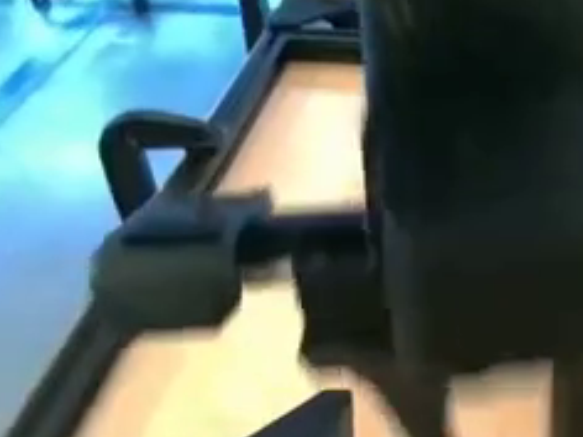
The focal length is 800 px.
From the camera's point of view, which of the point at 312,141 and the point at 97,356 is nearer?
the point at 97,356

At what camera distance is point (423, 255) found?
4.62 inches

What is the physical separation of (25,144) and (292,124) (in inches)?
74.15

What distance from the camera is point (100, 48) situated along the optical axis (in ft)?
9.03

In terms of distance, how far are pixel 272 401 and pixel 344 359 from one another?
20.6 centimetres

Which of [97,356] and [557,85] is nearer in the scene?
[557,85]

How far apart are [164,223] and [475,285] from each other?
8.8cm

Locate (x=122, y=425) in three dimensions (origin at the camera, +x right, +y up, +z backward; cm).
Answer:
(-7.7, -9.7, -38.0)

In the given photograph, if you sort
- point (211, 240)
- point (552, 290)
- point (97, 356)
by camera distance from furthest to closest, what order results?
1. point (97, 356)
2. point (211, 240)
3. point (552, 290)

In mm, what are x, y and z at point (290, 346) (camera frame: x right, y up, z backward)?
(0, -66, -409)

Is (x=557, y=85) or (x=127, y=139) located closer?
(x=557, y=85)

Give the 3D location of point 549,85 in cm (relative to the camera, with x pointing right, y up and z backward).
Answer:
(4.1, 2.1, -12.5)

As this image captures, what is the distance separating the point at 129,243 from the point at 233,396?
0.22 meters

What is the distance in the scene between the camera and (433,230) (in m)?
0.12

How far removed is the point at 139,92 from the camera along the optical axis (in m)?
2.48

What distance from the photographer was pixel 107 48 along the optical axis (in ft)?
9.01

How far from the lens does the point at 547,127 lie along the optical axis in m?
0.12

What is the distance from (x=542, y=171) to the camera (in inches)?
4.56

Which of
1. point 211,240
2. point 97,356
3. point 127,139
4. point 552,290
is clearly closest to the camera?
point 552,290

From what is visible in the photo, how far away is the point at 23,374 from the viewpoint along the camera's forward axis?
5.327 ft

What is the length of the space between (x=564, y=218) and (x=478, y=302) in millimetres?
18

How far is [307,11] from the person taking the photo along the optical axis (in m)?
0.68

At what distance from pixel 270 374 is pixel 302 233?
22.4cm
